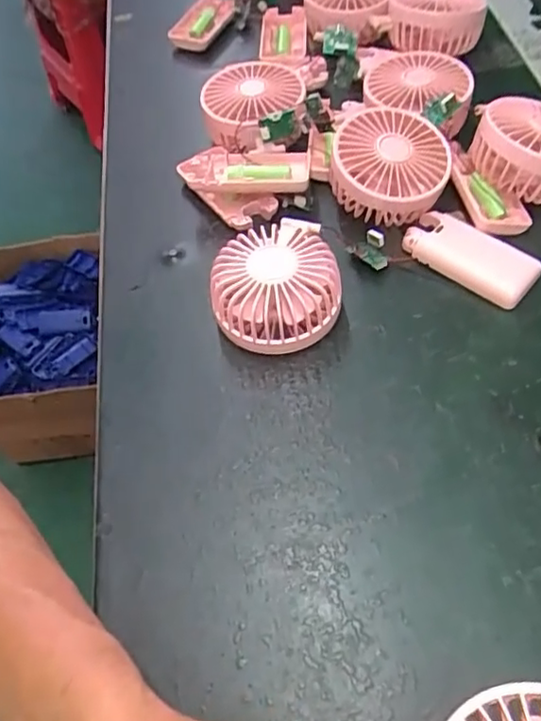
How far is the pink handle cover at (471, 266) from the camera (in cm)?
43.7
